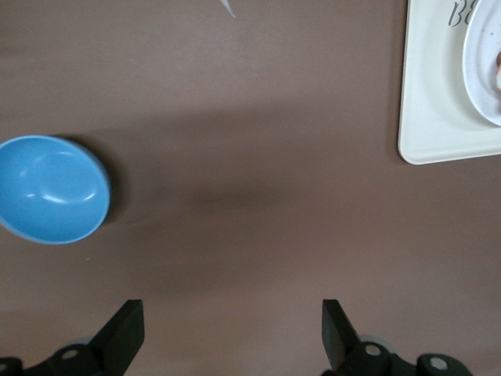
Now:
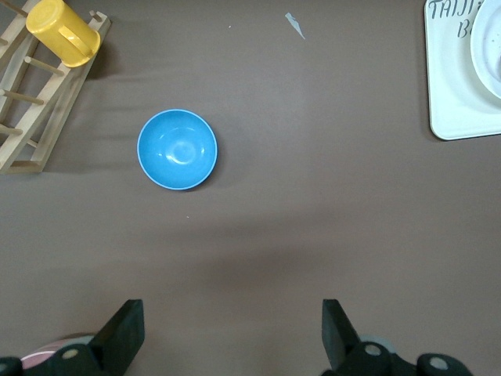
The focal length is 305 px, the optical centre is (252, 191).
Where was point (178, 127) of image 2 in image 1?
[50, 152]
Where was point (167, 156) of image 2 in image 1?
[41, 191]
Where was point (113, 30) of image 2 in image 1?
out of view
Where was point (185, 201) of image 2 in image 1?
[78, 243]
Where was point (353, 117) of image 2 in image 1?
[301, 134]
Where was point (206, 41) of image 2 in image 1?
[77, 14]
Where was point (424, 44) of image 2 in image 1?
[404, 33]
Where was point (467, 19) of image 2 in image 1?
[465, 0]
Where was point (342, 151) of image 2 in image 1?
[285, 178]
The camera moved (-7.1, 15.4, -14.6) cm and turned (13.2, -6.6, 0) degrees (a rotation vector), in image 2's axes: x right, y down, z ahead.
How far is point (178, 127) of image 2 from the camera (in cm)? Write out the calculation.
Match in image 1: (50, 152)
Lens distortion: small
With the camera's turn undone = (50, 152) rotated by (-13.2, 6.6, 0) degrees = (98, 223)
Shift in y = 223 − 127 = 96 px
Pixels from centre = 223 − 191 = 32 px
Depth = (focal length × move down − pixels from centre × move ahead) / shift = (305 × 15.4 − 32 × (-14.6)) / 96 = (4697 − (-467.2)) / 96 = 5164.2 / 96 = 53.8 cm
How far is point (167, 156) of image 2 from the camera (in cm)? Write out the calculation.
Match in image 1: (41, 191)
Lens distortion: small
With the camera's turn undone = (41, 191) rotated by (-13.2, 6.6, 0) degrees = (85, 260)
Shift in y = 260 − 156 = 104 px
Pixels from centre = 260 − 191 = 69 px
Depth = (focal length × move down − pixels from centre × move ahead) / shift = (305 × 15.4 − 69 × (-14.6)) / 104 = (4697 − (-1007.4)) / 104 = 5704.4 / 104 = 54.8 cm
